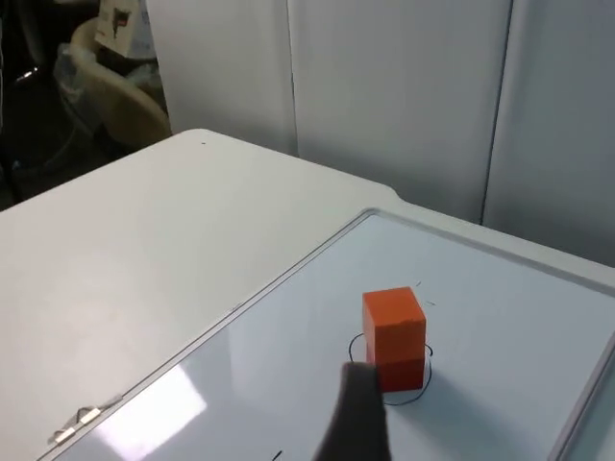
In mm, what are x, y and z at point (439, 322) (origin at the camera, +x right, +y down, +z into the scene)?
(155, 88, 686)

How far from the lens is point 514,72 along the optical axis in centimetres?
79.9

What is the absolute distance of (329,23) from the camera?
0.971 m

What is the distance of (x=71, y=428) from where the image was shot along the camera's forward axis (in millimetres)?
587

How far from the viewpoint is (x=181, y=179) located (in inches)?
40.84

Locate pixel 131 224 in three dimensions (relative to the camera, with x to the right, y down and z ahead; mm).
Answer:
(-274, -36, 917)

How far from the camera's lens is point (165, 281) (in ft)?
2.581

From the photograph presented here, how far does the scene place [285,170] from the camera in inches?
41.23

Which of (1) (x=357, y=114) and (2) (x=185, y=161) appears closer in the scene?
(1) (x=357, y=114)

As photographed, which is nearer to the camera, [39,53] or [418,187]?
[418,187]

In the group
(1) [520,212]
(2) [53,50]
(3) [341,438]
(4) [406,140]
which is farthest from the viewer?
(2) [53,50]

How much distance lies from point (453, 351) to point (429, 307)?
0.254 feet

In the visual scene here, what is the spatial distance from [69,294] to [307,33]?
0.582 metres

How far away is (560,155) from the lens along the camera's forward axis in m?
0.812

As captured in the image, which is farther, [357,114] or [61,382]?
[357,114]

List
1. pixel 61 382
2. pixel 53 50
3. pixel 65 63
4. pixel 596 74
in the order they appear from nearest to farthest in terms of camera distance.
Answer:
pixel 61 382, pixel 596 74, pixel 65 63, pixel 53 50

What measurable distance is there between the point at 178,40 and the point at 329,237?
0.663 meters

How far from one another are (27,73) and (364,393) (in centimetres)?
314.7

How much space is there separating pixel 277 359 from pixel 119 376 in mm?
173

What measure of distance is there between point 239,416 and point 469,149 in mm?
551

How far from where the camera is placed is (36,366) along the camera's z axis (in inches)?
26.19

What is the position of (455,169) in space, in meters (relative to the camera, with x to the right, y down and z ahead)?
(0.237, -0.124, 0.937)

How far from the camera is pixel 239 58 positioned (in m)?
1.154
